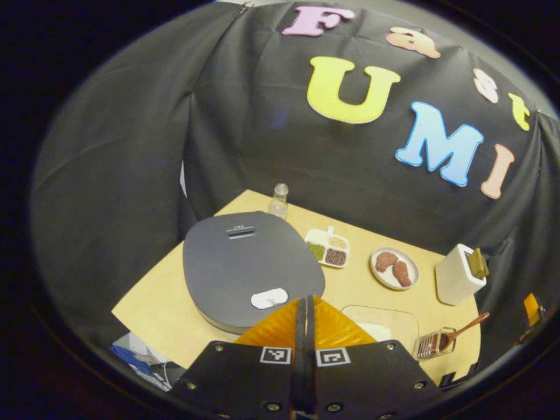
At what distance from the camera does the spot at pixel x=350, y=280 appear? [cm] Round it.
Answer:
53cm, roughly.
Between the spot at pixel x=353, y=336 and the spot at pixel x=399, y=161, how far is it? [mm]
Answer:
That's roughly 743mm.
